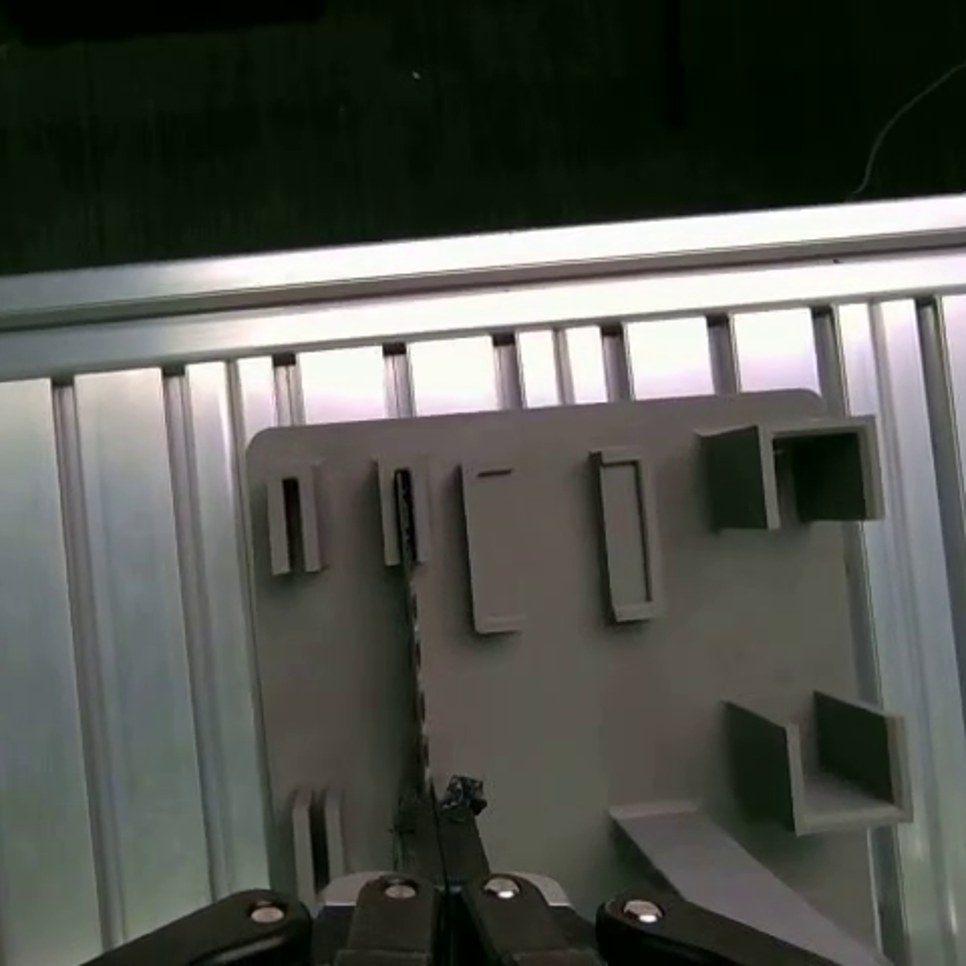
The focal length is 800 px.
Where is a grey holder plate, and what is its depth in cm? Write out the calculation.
Location: (604, 628)
Opposite edges: (262, 704), (853, 662)
Size in the image = √((853 - 262)² + (704 - 662)²) = 592 px
True size ≈ 20.9 cm
Distance from the camera = focal length × true size / size in the image = 800 × 20.9 / 592 = 28.2 cm
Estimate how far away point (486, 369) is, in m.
0.286
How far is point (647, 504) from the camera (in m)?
0.268
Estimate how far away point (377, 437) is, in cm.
27.8
